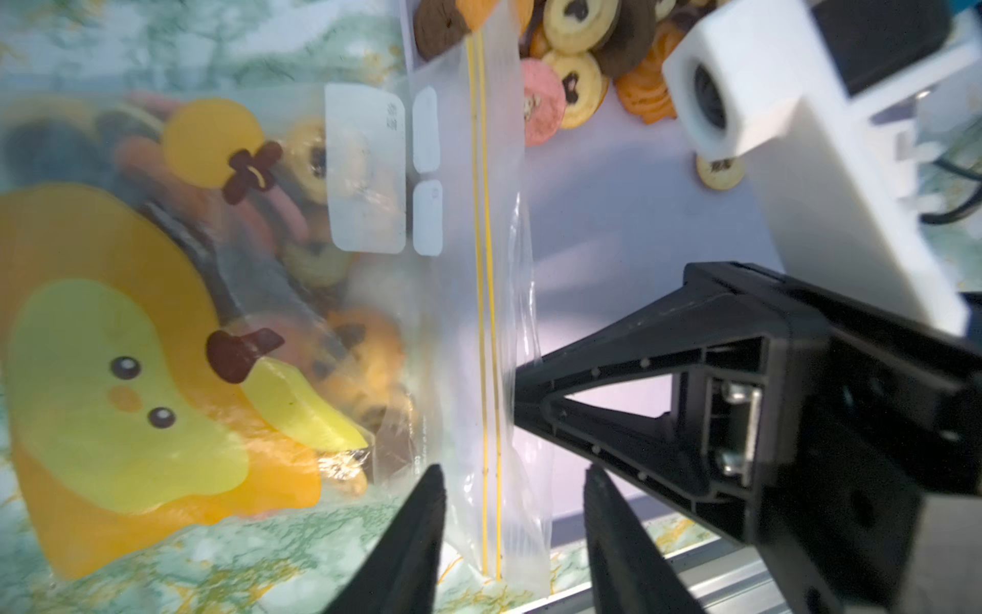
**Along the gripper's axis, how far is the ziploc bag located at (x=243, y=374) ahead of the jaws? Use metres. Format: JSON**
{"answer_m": 0.034}

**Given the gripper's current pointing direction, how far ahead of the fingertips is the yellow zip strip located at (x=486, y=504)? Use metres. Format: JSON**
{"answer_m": 0.018}

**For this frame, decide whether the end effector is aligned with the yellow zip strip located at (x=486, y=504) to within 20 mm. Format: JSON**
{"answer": false}

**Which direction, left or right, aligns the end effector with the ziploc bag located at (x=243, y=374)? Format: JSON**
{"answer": "left"}

